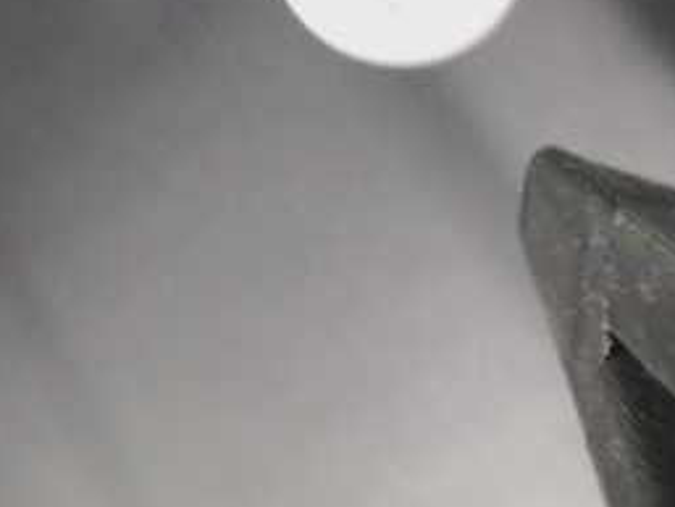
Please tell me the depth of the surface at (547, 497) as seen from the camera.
48 cm.
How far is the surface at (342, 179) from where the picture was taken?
Close to 45 cm.
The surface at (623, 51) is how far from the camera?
I'd say 42 cm.
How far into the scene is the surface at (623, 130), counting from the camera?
Maybe 43 cm.
